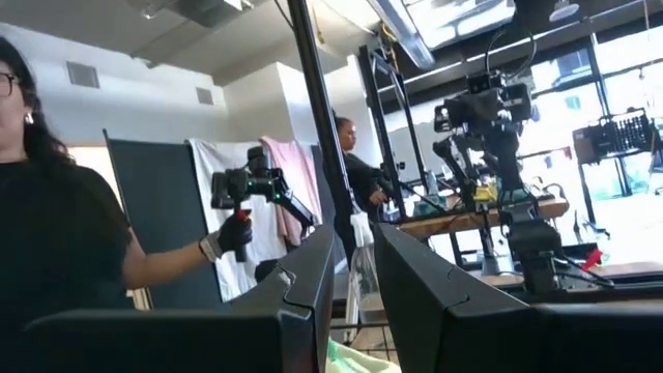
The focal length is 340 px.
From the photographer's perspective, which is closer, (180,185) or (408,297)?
(408,297)

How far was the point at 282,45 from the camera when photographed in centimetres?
378.5

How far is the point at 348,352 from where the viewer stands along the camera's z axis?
1.155ft

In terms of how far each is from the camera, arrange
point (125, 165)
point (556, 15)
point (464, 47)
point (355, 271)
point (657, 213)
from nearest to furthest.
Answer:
point (355, 271) → point (125, 165) → point (657, 213) → point (556, 15) → point (464, 47)

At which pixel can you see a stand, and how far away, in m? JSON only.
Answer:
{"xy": [487, 115], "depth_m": 0.589}

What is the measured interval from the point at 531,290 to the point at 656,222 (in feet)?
12.893

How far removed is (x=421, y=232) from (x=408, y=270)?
179.0 centimetres

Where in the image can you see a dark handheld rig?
(250, 192)

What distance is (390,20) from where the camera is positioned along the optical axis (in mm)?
3072

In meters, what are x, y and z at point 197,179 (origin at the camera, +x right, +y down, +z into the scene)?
(-1.106, -0.043, 2.856)

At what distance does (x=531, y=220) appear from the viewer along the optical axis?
65.0cm

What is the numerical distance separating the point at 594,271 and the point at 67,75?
3.845 m

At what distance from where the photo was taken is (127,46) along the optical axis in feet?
10.843

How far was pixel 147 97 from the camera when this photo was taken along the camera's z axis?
346.2 centimetres

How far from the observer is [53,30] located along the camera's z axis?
9.549 ft

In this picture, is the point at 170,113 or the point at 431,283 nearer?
the point at 431,283

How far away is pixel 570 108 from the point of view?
3.695 metres

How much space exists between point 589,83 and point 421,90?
5.993 ft

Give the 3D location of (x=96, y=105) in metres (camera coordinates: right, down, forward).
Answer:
(-2.128, -0.733, 3.081)
